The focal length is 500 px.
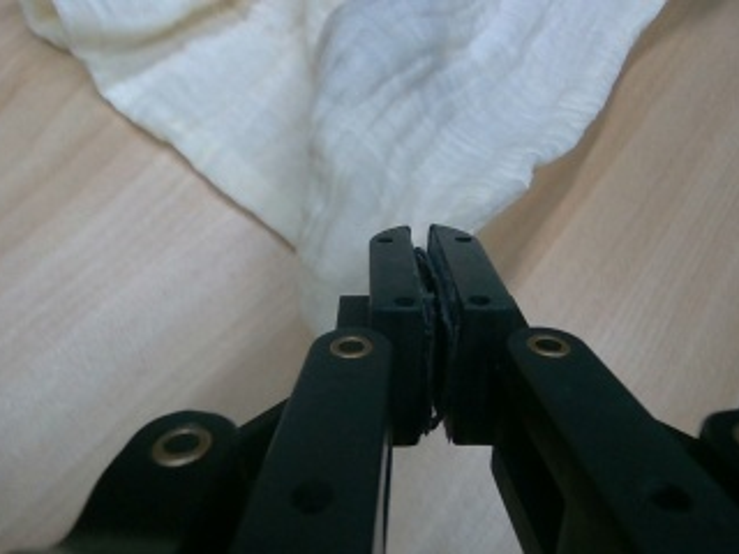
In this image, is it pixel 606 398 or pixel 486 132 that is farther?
pixel 486 132

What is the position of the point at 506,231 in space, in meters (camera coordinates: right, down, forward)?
(0.049, -0.016, 0.178)

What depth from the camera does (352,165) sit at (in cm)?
16.5

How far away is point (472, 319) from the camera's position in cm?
8.2

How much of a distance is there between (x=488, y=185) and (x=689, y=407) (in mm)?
98

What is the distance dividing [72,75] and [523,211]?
6.63 inches

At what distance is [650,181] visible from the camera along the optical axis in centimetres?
19.7

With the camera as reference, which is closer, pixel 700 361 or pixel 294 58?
pixel 700 361

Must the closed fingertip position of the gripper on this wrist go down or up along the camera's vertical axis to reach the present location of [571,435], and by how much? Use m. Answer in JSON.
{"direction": "down", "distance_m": 0.016}

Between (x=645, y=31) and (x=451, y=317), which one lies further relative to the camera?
(x=645, y=31)

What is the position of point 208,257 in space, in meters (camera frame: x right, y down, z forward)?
(-0.050, -0.006, 0.159)

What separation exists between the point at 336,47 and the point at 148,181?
0.264ft

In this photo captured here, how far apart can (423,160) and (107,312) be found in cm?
10.9

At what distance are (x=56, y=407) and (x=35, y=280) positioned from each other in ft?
0.128

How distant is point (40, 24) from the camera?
18.6cm

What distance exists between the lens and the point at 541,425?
6.3 centimetres

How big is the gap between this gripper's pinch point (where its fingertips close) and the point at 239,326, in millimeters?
67

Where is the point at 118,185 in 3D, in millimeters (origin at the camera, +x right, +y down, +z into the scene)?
(-81, -30, 165)

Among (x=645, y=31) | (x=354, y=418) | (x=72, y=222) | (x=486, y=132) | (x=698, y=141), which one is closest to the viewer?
(x=354, y=418)

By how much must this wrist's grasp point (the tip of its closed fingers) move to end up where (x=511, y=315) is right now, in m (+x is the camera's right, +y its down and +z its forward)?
(0.010, 0.004, -0.029)

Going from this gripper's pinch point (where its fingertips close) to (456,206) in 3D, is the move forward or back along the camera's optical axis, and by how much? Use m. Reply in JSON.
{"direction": "forward", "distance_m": 0.051}

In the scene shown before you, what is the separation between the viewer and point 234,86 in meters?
0.187

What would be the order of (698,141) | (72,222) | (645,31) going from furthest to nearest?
1. (645,31)
2. (698,141)
3. (72,222)

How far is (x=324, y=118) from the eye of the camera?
17.1 cm

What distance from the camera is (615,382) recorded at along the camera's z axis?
0.066m

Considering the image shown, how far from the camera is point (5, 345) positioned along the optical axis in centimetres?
14.1

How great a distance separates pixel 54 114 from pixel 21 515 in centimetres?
12.5
